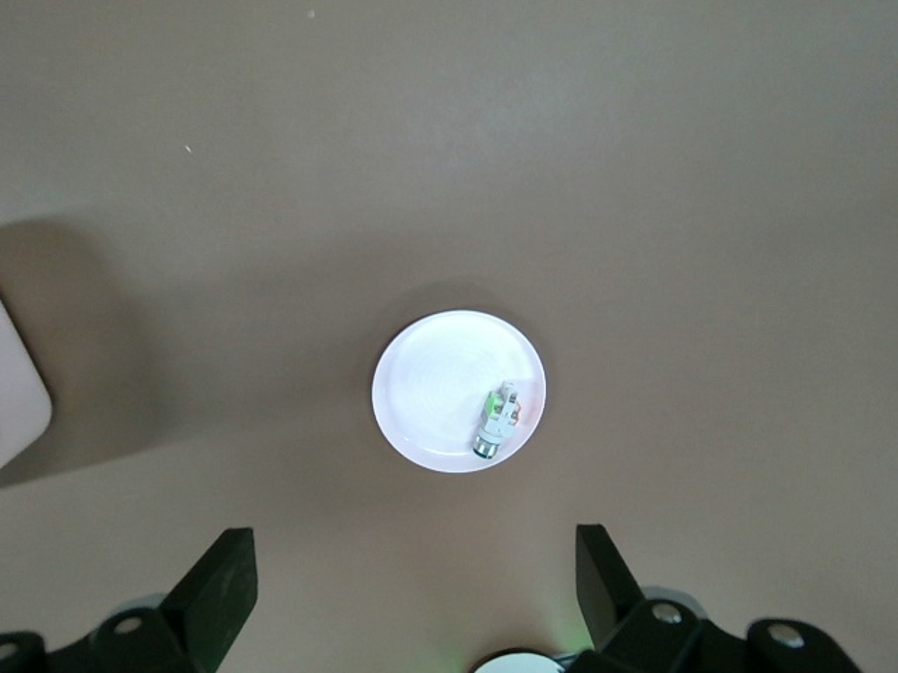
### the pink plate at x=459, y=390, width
18.7 centimeters

